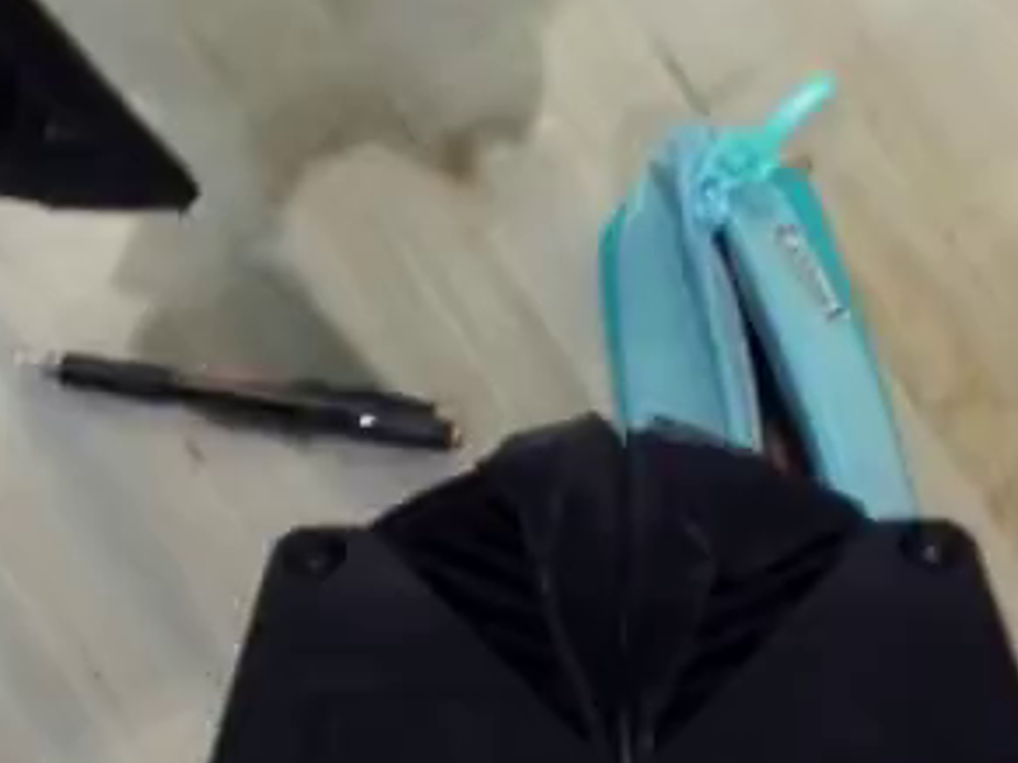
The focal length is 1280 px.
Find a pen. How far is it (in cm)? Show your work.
Pixel: (393, 418)
Opposite edges: (48, 375), (458, 427)
Apparent span = √((458 − 48)² + (427 − 375)²) = 413 px
Actual span ≈ 13.2 cm
Depth = focal length × actual span ÷ apparent span = 1280 × 13.2 ÷ 413 = 40.9 cm
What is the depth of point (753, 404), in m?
0.346
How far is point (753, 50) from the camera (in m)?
0.459
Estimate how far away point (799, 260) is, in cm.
35.7
